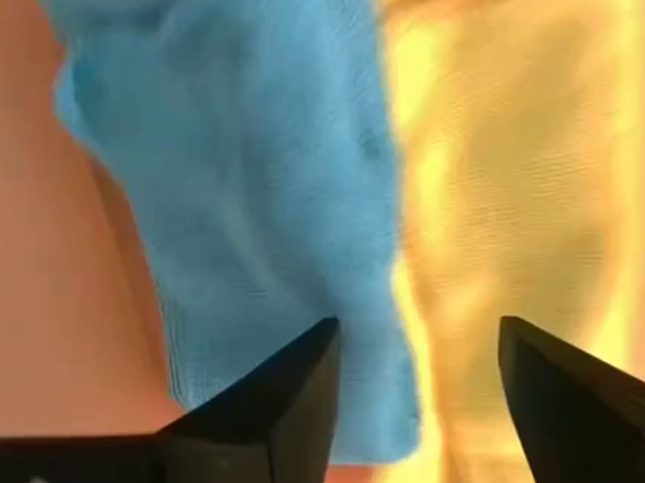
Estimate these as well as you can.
Relative to the gripper, where exactly is the teal blue towel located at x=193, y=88: left/right, above/below, ahead/behind? [centimeters] Positive means right and down and forward.
Answer: -5.9, -5.4, 3.3
